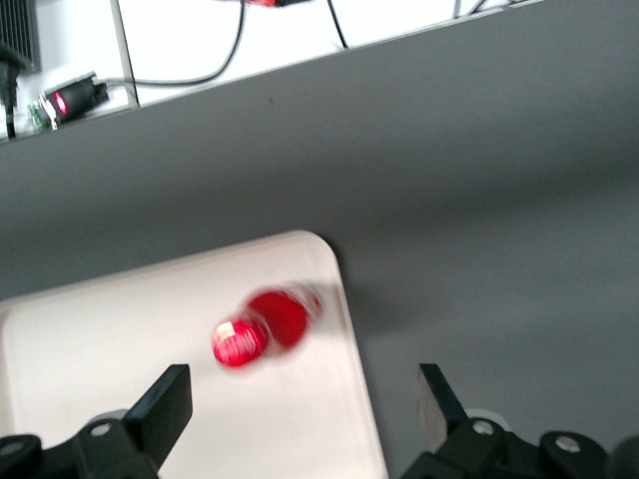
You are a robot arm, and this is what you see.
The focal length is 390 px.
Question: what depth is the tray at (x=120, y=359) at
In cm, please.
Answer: Approximately 39.0 cm.

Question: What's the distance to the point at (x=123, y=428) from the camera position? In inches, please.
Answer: Approximately 4.1 in.

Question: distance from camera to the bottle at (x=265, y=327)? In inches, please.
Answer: Approximately 9.6 in.

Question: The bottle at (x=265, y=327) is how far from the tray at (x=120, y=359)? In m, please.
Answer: Approximately 0.234 m.

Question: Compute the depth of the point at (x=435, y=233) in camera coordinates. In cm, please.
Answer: Approximately 37.5 cm.

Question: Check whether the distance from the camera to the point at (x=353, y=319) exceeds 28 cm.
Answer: Yep.

